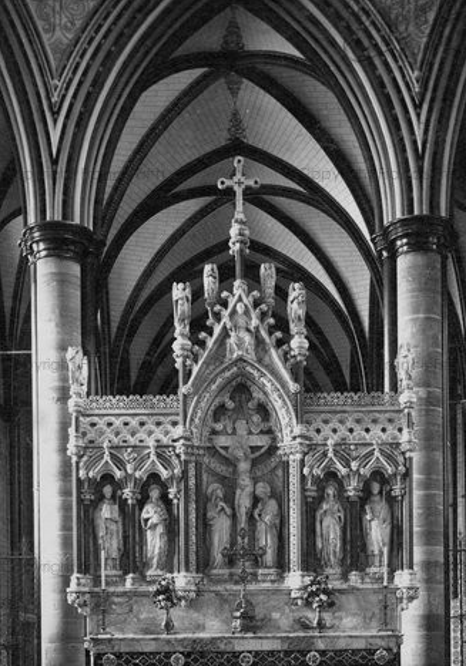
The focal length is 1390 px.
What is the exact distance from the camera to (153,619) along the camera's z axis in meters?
14.6

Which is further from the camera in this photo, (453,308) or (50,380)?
(453,308)

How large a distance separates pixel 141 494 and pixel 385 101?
19.0ft

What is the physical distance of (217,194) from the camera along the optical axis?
1011 inches

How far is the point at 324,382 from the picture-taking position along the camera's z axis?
34689 mm

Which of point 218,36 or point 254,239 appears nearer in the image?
point 218,36

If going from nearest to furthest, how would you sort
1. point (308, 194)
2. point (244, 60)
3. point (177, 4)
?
point (177, 4), point (244, 60), point (308, 194)

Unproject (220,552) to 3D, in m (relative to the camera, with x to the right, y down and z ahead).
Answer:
(-0.13, 2.30, 14.51)

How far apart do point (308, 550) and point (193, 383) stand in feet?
6.93

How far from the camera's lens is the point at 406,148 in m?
17.0

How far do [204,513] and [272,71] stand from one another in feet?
30.5

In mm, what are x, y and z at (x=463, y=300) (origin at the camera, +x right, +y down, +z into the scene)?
(4246, -590, 25655)

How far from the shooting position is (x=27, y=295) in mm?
24978

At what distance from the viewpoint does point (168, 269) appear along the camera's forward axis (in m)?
28.1

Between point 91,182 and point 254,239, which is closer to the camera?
point 91,182

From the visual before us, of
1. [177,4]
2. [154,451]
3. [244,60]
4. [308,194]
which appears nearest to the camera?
[154,451]

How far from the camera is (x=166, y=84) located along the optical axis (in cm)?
2127

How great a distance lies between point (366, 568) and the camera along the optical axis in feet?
47.9

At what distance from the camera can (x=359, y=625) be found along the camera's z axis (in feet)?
47.7

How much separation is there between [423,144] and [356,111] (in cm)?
103

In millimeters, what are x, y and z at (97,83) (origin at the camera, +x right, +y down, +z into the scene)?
(-1639, -3027, 16972)

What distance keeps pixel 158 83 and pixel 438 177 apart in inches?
226

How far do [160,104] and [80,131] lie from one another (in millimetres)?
4548
